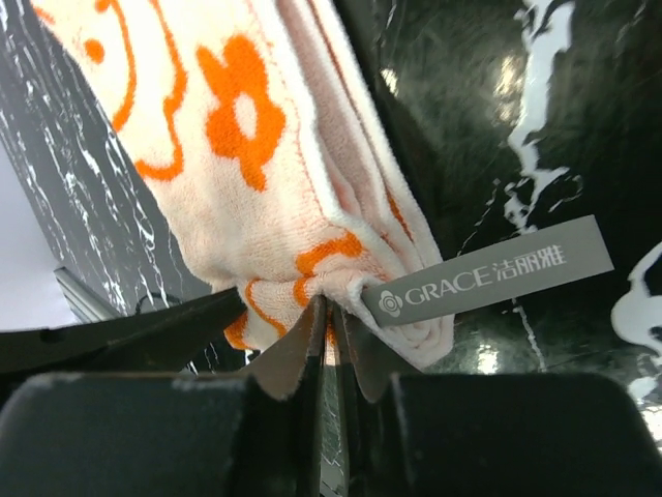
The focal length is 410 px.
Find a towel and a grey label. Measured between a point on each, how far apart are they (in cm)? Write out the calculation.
Towel: at (238, 106), depth ≈ 13.8 cm
Grey label: at (566, 253), depth ≈ 8.8 cm
Difference across the image ≈ 9.8 cm
Depth difference = 13.8 - 8.8 = 5.0 cm
Total distance = √(difference across the image² + depth difference²) = √(9.8² + 5.0²) = 11.0 cm
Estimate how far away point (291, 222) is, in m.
0.137
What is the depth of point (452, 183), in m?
0.109
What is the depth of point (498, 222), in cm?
10.5
